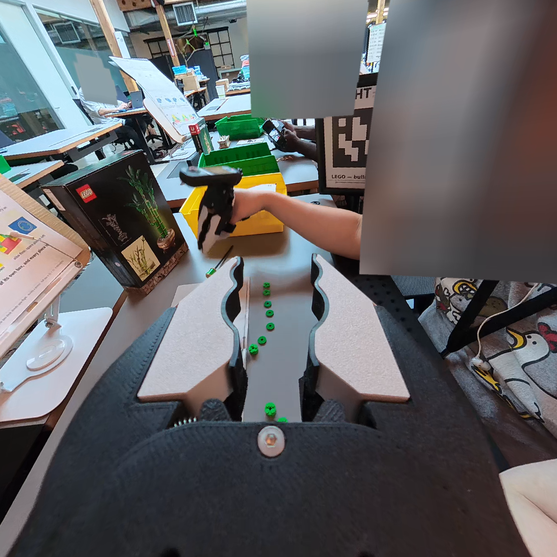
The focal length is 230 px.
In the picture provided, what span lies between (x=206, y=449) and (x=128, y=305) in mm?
585

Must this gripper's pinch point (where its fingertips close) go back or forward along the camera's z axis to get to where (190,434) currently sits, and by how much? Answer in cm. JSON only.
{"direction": "back", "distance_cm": 10.2}

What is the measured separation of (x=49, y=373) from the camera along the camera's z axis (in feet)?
1.387

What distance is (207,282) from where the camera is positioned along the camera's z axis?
10.9cm

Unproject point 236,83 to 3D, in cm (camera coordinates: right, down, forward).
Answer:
(-63.0, -294.3, 353.6)

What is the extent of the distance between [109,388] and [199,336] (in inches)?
1.07

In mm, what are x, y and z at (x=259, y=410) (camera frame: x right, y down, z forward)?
(-28, 194, 343)

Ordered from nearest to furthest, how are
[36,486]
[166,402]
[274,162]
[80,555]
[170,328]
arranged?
[80,555], [166,402], [170,328], [36,486], [274,162]

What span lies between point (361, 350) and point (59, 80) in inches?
307.08

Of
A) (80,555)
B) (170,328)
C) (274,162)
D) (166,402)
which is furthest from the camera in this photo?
(274,162)

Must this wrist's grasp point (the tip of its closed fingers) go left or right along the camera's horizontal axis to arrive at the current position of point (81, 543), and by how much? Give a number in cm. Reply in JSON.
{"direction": "left", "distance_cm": 3.2}

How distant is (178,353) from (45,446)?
459 millimetres

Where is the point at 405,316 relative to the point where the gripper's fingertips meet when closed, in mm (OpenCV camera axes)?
(223, 80, 257)

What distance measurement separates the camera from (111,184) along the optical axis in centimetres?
45.0

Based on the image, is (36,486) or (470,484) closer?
(470,484)

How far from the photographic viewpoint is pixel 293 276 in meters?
0.548

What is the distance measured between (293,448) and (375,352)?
39 mm

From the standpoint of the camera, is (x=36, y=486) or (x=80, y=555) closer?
(x=80, y=555)

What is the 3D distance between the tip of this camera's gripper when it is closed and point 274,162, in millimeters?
823

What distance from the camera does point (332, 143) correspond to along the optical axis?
690mm

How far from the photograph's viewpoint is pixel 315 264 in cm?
12.2

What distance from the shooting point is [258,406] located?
0.347 m

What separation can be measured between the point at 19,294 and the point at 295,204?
500 mm

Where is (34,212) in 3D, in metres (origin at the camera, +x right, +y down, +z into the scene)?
(-0.427, -0.116, 0.409)

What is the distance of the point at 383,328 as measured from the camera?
0.083 meters

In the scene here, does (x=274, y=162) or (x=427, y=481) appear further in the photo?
(x=274, y=162)

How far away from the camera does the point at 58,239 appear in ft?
1.394
